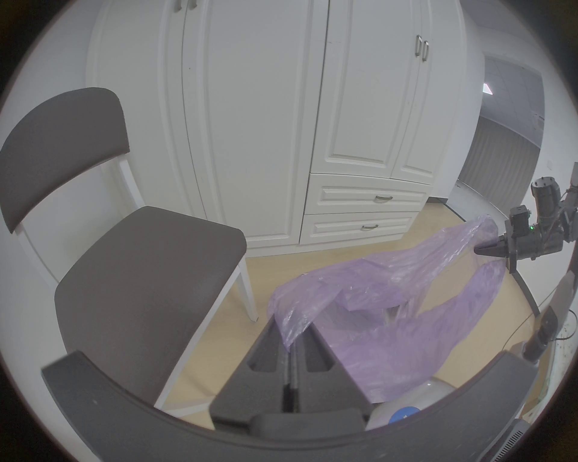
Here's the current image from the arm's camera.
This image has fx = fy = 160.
Q1. How far off is the spot at pixel (228, 157) from whoever took this picture? In centimetres, please. Use a full sentence.
A1. Looking through the camera, the spot at pixel (228, 157) is about 44.8 cm away.

Q2. the depth at the spot at pixel (328, 201)? In centimetres, please. Use a full sentence.
A2. The spot at pixel (328, 201) is at a depth of 63.9 cm.

Q3. Give the 3D distance separating the spot at pixel (359, 162) and the spot at pixel (328, 201). In centimetres, please. Use a full sentence.
A3. Going straight from the spot at pixel (359, 162) to the spot at pixel (328, 201) covers 20.3 cm.

